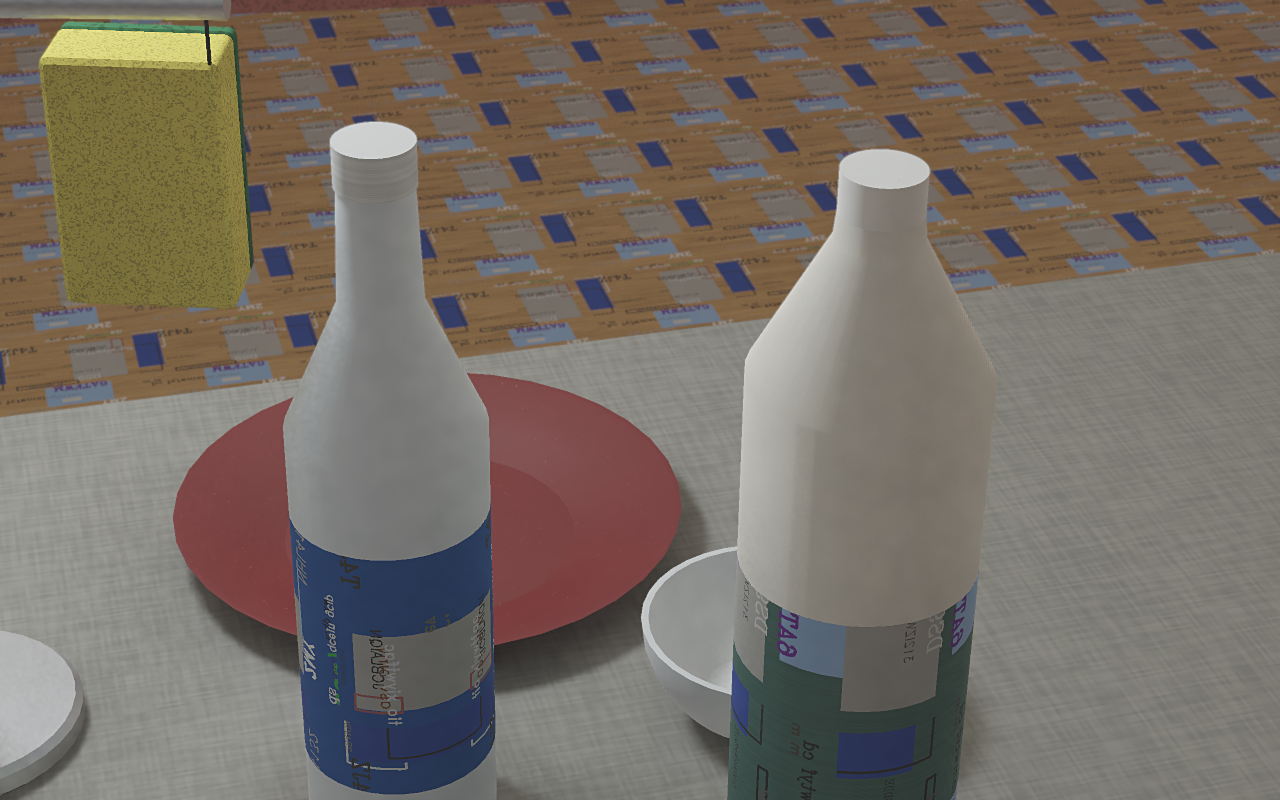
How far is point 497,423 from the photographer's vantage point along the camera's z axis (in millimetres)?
1273

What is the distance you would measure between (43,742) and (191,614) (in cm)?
11.9

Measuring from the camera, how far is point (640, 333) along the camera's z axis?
306.7 cm

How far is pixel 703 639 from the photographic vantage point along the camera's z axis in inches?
43.92

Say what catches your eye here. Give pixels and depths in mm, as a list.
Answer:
- bottle (860, 512): 863 mm

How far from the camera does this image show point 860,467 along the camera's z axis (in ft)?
2.802

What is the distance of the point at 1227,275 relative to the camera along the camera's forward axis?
1443 millimetres

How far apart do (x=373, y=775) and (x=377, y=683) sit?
1.77 inches

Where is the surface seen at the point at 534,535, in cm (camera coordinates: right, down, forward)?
(-5.0, 6.4, 120.2)

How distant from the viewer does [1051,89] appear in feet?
12.131

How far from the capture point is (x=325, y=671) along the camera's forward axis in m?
0.964

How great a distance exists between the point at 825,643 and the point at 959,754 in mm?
96

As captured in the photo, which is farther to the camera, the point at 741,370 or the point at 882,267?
the point at 741,370

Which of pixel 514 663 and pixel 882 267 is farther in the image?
pixel 514 663

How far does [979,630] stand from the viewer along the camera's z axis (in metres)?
1.148

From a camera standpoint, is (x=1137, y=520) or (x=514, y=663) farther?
(x=1137, y=520)

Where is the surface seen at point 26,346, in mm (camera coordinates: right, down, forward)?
(-730, -64, 3021)

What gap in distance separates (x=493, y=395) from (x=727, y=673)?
0.239 m
